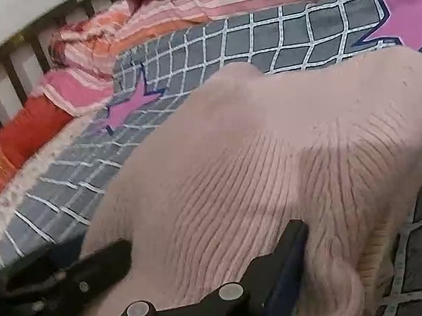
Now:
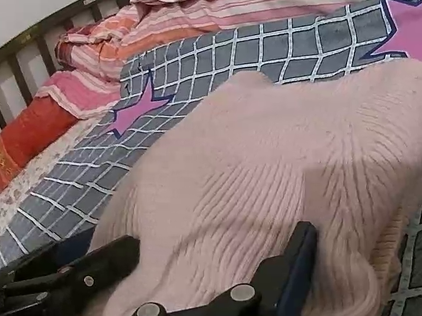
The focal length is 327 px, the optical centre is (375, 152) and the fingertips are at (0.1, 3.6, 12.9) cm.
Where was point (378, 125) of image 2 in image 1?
[368, 116]
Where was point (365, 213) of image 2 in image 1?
[349, 217]
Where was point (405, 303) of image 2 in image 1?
[397, 308]
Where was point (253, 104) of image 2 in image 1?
[243, 95]
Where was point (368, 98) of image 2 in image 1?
[360, 87]
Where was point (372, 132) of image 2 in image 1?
[362, 125]
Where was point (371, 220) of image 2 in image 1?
[356, 224]
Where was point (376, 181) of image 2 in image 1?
[362, 181]
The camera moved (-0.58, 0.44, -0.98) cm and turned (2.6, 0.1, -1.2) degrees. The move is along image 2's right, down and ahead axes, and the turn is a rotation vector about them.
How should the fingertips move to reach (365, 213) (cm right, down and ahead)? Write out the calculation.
Same point in image 1: (349, 217)
Lens distortion: small
With the camera's turn undone = (349, 217) rotated by (-2.6, -0.1, 1.2) degrees = (347, 232)
Parallax in y = 232 − 213 = 19 px
Pixels from centre = 232 − 152 = 80 px
Depth = (focal length × move down − pixels from centre × move ahead) / parallax = (327 × 0.44 − 80 × (-0.98)) / 19 = (143.88 − (-78.4)) / 19 = 222.28 / 19 = 11.7 cm
Right of the camera = (x − centre x) × depth / focal length = (365 − 375) × 11.7 / 327 = -0.4 cm
Down from the camera = (y − centre y) × depth / focal length = (213 − 152) × 11.7 / 327 = 2.2 cm
Offset = (right, down, depth) − fingertips = (-0.4, 2.2, 11.7) − (0.1, 3.6, 12.9) = (-0.5, -1.4, -1.2) cm
If I closed now, would that point be between the fingertips? maybe
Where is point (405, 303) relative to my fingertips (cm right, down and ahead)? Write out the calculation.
Same point in image 1: (397, 308)
Lens distortion: large, but it mostly cancels out here
With the camera's turn undone = (397, 308) rotated by (-2.6, -0.1, 1.2) degrees = (393, 327)
Parallax in y = 327 − 303 = 24 px
Pixels from centre = 327 − 152 = 175 px
Depth = (focal length × move down − pixels from centre × move ahead) / parallax = (327 × 0.44 − 175 × (-0.98)) / 24 = (143.88 − (-171.5)) / 24 = 315.38 / 24 = 13.1 cm
Right of the camera ≈ 1.3 cm
Down from the camera ≈ 6.5 cm
Offset = (right, down, depth) − fingertips = (1.3, 6.5, 13.1) − (0.1, 3.6, 12.9) = (1.2, 2.9, 0.2) cm
If I closed now, would that point be between the fingertips? no
